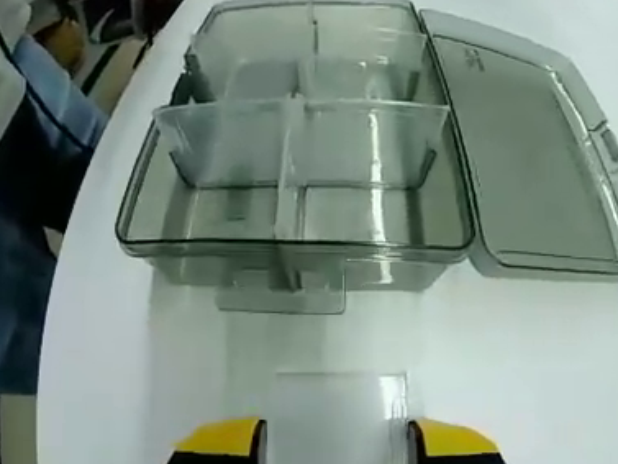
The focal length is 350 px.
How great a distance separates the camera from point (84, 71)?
1361mm

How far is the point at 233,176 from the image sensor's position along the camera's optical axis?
6.30 inches

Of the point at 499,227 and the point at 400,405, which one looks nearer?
the point at 400,405

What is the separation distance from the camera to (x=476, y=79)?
0.170m

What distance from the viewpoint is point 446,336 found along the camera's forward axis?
0.127 m

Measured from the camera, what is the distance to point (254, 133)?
0.134m

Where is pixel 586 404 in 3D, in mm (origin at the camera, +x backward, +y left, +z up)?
(-106, -127, -75)

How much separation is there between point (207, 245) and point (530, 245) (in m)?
0.133

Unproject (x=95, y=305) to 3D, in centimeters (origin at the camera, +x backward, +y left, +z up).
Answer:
(-14.2, 10.4, -3.3)

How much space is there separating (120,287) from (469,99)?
8.03 inches

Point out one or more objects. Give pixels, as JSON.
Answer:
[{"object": "clear divider", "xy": [335, 430]}]

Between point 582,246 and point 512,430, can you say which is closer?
point 512,430

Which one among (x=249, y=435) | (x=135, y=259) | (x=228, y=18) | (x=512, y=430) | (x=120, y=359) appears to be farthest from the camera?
(x=228, y=18)

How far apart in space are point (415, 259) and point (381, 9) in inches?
6.27

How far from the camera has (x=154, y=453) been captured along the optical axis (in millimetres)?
111

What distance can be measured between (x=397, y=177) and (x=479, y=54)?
0.110 m

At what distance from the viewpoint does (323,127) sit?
12.9 cm

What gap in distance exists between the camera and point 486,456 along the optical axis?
0.214 feet
